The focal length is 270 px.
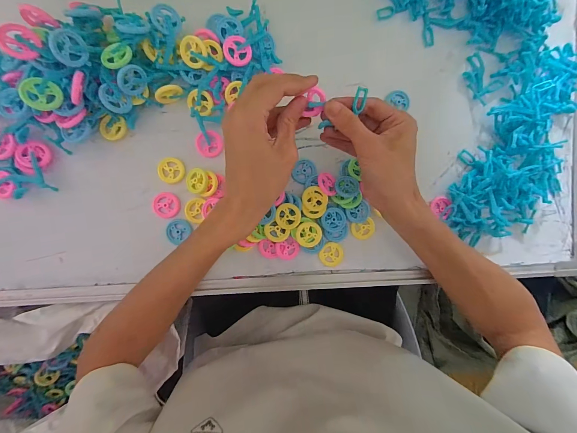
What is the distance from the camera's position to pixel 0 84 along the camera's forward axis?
0.276 metres

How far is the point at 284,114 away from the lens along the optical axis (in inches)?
9.62

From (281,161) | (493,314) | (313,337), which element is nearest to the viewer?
(281,161)

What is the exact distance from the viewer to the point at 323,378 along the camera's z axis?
327 mm

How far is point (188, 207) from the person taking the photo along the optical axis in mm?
318

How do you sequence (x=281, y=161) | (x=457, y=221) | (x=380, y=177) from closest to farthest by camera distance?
(x=281, y=161) < (x=380, y=177) < (x=457, y=221)

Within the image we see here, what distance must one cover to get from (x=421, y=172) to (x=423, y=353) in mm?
675

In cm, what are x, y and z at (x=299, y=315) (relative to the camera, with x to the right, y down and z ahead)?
(1.7, 15.4, 42.5)

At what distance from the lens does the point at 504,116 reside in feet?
1.097

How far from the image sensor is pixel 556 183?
357 mm

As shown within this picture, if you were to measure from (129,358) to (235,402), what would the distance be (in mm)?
118

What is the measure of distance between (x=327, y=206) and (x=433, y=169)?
0.149 m

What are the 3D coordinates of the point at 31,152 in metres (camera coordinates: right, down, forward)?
(-0.275, -0.069, 0.293)

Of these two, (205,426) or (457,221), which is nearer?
(205,426)

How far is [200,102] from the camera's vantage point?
0.309 m

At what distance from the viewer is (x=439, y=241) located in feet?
0.905

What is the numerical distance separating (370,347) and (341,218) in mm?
176

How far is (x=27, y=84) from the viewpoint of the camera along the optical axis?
0.239 m

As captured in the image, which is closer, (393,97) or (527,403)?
(527,403)

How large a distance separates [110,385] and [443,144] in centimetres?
45.4

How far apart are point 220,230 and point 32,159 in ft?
0.747

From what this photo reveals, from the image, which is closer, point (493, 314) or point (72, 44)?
point (72, 44)

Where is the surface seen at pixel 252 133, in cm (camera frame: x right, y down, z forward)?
(-2.9, -6.6, 21.7)
